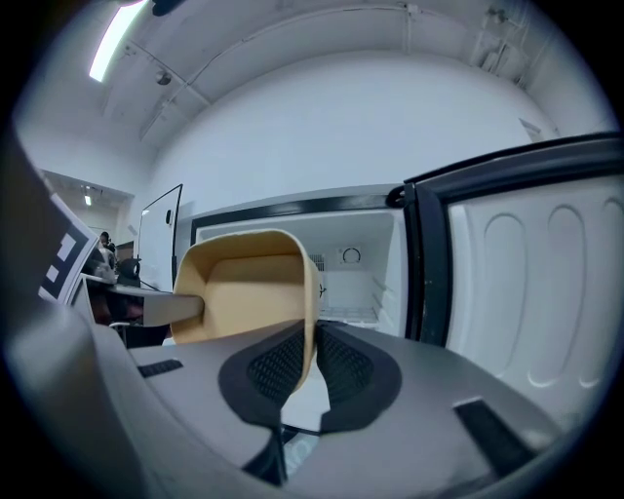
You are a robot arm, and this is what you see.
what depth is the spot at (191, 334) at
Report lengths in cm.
13.4
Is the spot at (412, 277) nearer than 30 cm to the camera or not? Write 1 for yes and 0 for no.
1
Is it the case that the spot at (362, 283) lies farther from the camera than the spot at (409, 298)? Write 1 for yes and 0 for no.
1
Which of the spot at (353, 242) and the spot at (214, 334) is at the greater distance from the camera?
spot at (353, 242)
